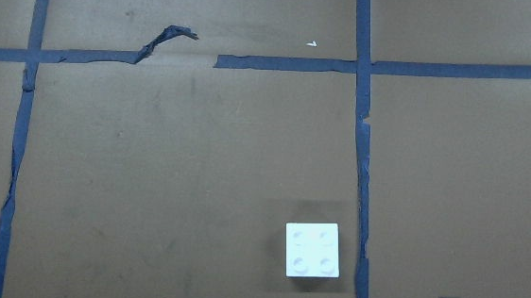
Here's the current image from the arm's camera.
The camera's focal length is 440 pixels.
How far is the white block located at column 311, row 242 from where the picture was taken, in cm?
approximately 26.6 centimetres
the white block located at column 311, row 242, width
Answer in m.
approximately 0.031 metres
